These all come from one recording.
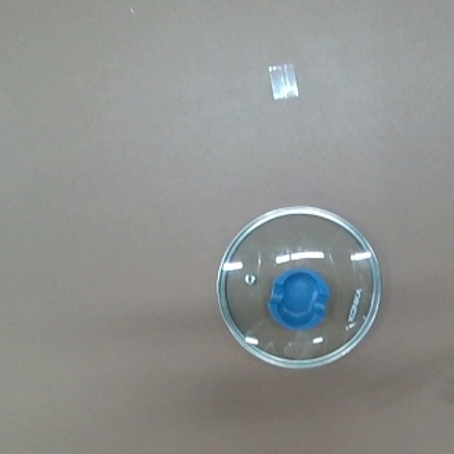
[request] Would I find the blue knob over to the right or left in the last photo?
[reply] Right.
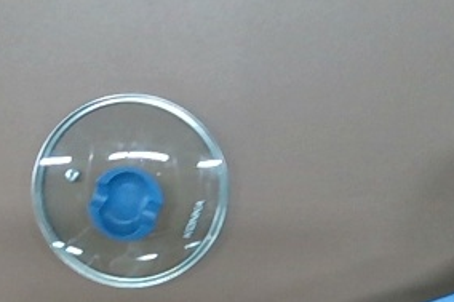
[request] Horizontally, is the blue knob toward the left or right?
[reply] Left.
